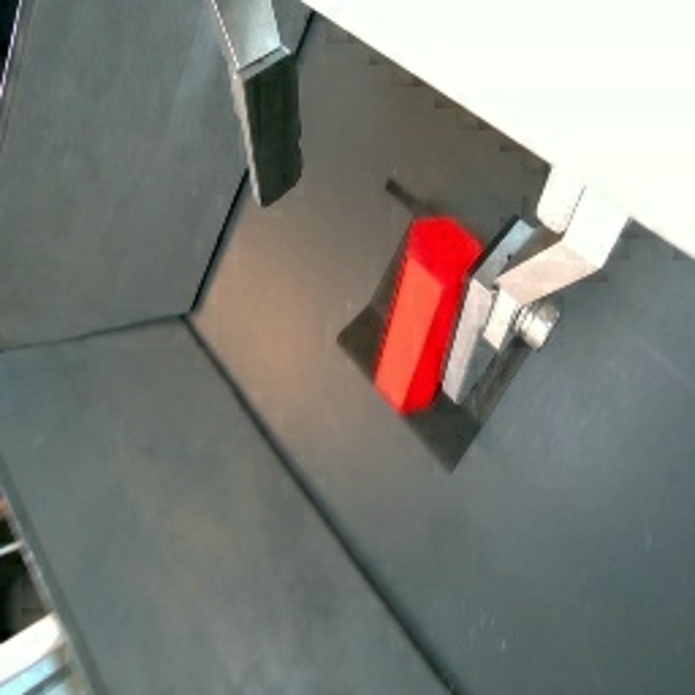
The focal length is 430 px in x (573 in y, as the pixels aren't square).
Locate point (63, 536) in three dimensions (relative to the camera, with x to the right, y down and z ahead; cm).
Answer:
(-25.1, 12.9, 38.1)

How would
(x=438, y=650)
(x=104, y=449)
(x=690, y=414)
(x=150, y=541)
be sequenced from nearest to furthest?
(x=690, y=414), (x=438, y=650), (x=150, y=541), (x=104, y=449)

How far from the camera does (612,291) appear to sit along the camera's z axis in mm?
288

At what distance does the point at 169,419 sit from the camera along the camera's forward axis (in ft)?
1.410

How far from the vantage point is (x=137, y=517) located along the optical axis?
39.0 centimetres

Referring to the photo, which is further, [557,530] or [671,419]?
[557,530]

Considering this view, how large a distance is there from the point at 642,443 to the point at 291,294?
295mm

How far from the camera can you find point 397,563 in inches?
14.58

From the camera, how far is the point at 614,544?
29.2cm

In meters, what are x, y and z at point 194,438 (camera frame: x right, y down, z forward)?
(-0.145, 0.068, 0.422)

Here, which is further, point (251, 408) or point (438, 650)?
point (251, 408)

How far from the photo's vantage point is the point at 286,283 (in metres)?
0.414

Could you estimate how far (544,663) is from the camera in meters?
0.316

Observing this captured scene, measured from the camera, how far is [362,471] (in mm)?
383

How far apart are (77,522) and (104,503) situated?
0.025m

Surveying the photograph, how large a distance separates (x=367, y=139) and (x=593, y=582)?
1.024 feet

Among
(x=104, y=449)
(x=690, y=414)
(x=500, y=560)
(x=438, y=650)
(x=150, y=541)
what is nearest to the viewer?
(x=690, y=414)

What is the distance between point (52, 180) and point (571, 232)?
46.4cm

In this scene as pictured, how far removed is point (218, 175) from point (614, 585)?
0.423 meters

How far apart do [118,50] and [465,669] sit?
0.498m

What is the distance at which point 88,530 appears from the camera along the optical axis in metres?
0.384

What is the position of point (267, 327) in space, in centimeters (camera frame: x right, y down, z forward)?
(-7.3, -1.5, 42.7)

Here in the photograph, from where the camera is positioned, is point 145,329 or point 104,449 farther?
point 145,329
